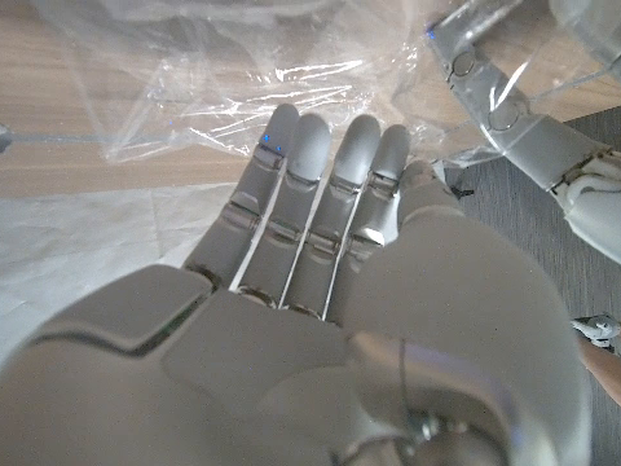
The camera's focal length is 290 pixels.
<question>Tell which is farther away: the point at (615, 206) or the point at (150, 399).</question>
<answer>point at (615, 206)</answer>
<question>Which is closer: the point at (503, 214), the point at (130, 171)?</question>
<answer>point at (130, 171)</answer>
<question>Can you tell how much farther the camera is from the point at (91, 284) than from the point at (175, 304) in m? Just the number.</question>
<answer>0.356</answer>
